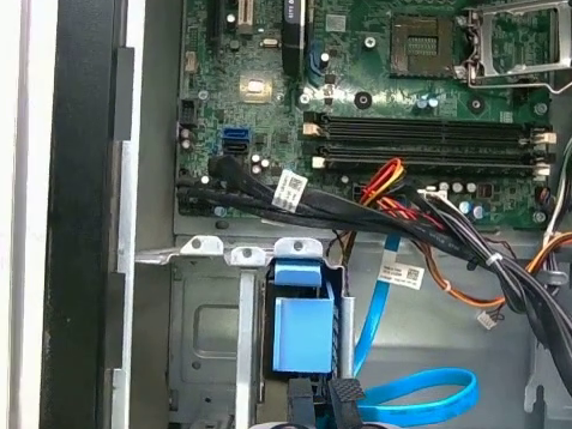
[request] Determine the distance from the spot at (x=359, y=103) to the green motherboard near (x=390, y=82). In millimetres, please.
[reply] 26 millimetres
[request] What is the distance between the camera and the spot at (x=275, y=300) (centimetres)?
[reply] Looks like 17.3 centimetres.
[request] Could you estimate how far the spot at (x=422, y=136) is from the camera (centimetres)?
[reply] 30.4 centimetres, roughly.
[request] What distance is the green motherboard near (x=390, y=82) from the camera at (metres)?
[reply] Approximately 0.315 metres.
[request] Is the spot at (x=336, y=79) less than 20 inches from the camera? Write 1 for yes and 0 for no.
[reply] 1
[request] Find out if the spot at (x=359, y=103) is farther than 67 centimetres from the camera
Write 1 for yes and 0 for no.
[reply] 0
